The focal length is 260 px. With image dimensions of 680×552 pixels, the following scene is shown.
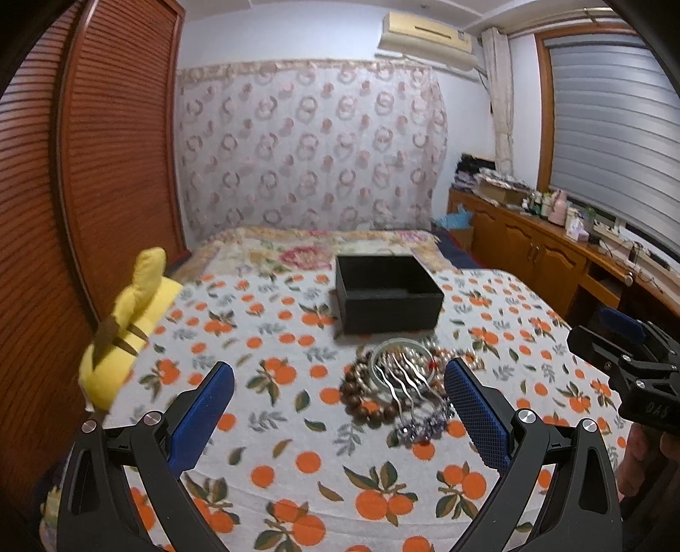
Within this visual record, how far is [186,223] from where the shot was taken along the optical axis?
6.564 ft

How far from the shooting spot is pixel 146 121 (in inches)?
26.83

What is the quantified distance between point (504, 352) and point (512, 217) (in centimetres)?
159.2

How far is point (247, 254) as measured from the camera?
120.5 cm

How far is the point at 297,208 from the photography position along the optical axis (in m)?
2.12

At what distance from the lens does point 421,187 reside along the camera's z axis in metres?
2.12

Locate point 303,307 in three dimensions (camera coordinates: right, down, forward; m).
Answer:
(-0.054, 0.026, 0.381)

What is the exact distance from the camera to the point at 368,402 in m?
0.24

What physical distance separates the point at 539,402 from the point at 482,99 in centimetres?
272.8

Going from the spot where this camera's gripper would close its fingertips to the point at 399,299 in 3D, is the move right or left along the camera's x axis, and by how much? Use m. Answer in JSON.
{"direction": "right", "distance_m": 0.071}

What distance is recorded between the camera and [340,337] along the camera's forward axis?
325 millimetres

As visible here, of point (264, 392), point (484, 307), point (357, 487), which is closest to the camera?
point (357, 487)

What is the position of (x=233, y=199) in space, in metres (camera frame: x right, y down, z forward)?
(-0.897, -0.753, 1.982)

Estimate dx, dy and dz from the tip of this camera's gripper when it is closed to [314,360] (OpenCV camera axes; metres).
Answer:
(-0.029, 0.046, 0.160)

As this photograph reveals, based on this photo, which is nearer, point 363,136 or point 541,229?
point 541,229

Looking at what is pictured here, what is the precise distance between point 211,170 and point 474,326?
220.6 centimetres

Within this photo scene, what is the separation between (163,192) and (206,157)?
107.4 cm

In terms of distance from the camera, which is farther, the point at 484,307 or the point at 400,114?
the point at 400,114

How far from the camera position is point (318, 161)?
1.95m

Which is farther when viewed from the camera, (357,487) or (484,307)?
(484,307)

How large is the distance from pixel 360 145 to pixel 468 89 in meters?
1.28

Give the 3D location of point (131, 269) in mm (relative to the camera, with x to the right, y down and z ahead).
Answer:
(-766, -71, 734)

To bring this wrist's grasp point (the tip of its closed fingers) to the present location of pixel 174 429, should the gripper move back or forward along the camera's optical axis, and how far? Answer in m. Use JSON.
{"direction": "back", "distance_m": 0.071}

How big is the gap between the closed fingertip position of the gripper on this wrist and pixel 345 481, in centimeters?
12.6

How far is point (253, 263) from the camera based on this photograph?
1144 mm

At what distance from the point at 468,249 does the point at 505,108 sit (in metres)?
1.36

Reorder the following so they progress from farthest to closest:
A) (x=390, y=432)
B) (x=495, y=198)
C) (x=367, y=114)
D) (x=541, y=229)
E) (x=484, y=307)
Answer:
(x=367, y=114) → (x=495, y=198) → (x=541, y=229) → (x=484, y=307) → (x=390, y=432)
